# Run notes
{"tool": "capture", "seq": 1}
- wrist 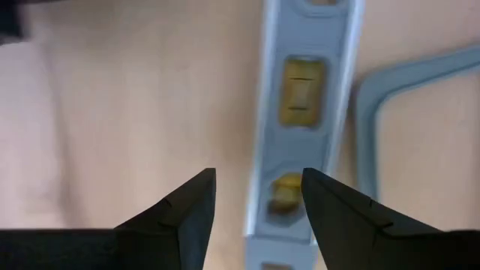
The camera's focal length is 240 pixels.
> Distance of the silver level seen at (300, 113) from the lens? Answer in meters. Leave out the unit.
0.116
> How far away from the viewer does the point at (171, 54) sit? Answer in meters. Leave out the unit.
0.128
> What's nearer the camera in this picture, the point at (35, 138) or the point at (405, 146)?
point at (405, 146)
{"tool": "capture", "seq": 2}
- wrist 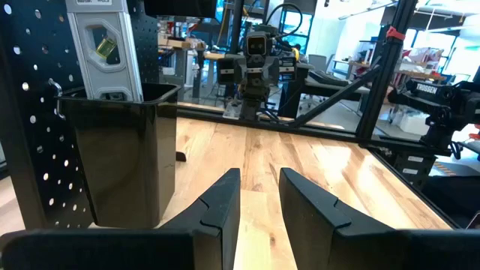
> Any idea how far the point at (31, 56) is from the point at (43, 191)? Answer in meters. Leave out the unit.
0.122
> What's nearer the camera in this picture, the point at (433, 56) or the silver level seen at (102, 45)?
silver level seen at (102, 45)
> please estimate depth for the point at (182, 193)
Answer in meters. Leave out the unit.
0.404
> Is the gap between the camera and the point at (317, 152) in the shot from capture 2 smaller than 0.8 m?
yes
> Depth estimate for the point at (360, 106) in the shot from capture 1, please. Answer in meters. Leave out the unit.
0.117
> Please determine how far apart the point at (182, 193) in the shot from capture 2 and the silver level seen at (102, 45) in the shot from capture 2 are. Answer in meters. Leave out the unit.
0.265
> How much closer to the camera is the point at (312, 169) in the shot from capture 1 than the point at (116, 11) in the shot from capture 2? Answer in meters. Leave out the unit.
0.091
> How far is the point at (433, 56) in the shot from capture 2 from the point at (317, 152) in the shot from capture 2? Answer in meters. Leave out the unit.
4.120
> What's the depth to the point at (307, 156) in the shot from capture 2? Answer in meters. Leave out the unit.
0.631
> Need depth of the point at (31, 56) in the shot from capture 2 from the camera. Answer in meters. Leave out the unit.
0.196
